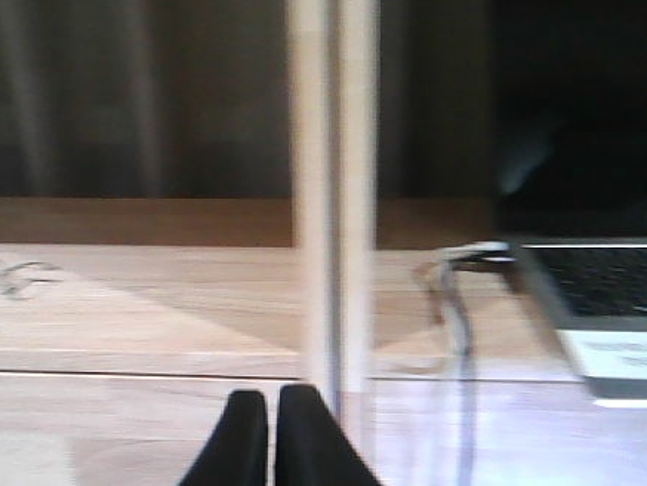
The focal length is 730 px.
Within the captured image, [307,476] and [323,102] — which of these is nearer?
[307,476]

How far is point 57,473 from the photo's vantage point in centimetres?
51.7

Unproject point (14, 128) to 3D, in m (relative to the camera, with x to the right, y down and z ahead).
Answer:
(-0.346, -0.129, 0.804)

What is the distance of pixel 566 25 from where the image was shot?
2.104ft

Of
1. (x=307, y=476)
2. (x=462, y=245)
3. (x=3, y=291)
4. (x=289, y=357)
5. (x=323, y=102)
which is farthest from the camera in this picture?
(x=462, y=245)

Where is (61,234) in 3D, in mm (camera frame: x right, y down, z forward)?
(-242, -7, 663)

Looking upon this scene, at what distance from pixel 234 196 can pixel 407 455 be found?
16.05 inches

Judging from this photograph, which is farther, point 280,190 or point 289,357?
point 280,190

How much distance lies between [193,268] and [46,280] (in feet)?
0.382

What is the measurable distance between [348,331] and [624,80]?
0.345 m

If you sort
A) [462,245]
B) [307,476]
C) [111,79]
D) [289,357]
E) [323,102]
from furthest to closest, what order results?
[111,79] → [462,245] → [289,357] → [323,102] → [307,476]

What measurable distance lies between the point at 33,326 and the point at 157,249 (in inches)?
5.86

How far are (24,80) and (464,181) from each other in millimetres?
485

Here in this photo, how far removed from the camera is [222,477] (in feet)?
0.285

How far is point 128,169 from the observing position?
81.8 cm

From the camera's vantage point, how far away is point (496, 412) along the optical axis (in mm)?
494

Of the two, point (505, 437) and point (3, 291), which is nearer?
point (505, 437)

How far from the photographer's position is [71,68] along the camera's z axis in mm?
776

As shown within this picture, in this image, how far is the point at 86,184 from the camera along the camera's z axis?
818 millimetres

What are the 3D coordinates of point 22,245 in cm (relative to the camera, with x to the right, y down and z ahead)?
(-26.8, 0.2, 63.8)

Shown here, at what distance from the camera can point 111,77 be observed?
2.569ft

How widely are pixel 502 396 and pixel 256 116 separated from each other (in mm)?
435

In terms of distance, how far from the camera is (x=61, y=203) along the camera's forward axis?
74.8cm
